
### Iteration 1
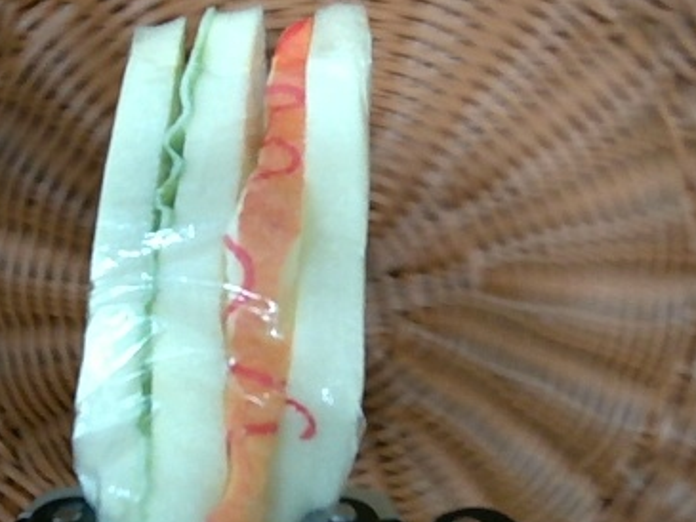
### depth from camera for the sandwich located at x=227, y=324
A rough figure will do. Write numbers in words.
one hundred seventeen millimetres

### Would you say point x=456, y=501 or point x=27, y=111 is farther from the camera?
point x=456, y=501

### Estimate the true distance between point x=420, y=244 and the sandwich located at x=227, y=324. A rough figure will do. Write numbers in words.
one hundred one millimetres


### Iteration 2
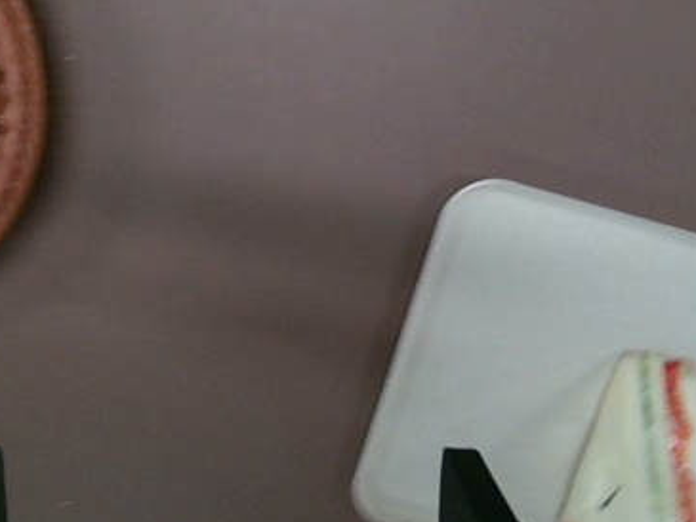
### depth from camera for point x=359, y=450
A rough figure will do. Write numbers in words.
five hundred forty-seven millimetres

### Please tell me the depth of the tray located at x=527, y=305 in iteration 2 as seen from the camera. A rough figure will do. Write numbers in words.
five hundred nineteen millimetres

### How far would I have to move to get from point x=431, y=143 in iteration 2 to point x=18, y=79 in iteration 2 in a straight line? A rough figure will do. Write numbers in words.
two hundred sixty-four millimetres

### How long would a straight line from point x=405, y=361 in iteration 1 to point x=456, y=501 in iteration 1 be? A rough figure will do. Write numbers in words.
forty-nine millimetres

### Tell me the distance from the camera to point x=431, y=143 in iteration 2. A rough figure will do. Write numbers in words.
four hundred ninety-two millimetres

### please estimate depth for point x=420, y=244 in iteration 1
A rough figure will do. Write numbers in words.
two hundred eight millimetres

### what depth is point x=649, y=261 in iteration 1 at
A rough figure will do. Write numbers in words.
two hundred seventeen millimetres

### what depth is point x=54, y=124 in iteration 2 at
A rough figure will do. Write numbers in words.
four hundred eighty millimetres

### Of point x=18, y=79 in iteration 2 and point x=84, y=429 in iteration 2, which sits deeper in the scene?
point x=84, y=429 in iteration 2

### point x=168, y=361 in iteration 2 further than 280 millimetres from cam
yes

